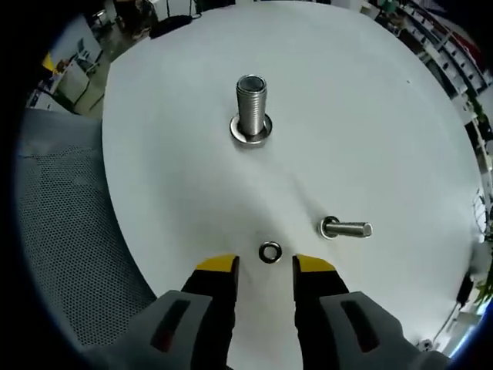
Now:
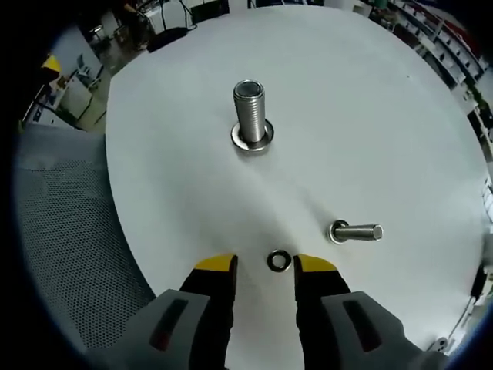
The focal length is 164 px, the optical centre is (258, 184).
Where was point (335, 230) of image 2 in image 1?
[326, 226]
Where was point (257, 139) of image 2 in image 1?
[255, 133]
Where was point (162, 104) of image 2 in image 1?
[161, 92]
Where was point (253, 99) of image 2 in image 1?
[256, 93]
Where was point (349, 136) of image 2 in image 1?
[346, 135]
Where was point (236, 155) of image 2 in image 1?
[233, 147]
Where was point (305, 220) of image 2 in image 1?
[298, 214]
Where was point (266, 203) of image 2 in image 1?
[261, 196]
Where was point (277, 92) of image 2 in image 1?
[278, 87]
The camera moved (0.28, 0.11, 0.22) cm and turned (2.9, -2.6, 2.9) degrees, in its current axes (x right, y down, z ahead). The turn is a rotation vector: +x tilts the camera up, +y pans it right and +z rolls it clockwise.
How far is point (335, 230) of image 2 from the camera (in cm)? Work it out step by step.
Match in image 1: (326, 226)
Lens distortion: too large to triangulate
Estimated depth ≈ 11.2 cm
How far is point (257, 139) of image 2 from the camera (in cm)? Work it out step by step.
Match in image 1: (255, 133)
Lens distortion: small
Corrected for the turn = (255, 133) rotated by (-2.9, 2.6, -2.9) degrees = (260, 142)
Disparity in x = 260 - 257 = 3 px, too small to triangulate
Estimated depth ≈ 12.7 cm
